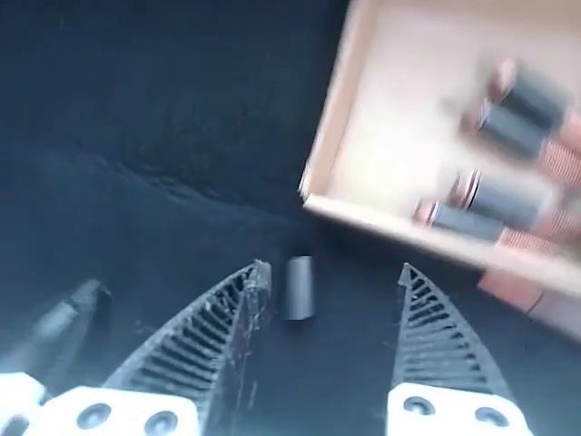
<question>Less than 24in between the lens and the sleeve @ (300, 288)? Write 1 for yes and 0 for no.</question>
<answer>1</answer>
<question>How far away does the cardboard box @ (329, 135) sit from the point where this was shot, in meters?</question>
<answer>about 0.241m</answer>
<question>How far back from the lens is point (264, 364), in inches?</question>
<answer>about 10.3in</answer>
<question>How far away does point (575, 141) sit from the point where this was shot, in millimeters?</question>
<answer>about 236mm</answer>
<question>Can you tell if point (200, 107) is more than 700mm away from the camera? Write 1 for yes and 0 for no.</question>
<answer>0</answer>
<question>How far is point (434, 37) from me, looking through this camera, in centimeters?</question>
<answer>about 26.9cm</answer>
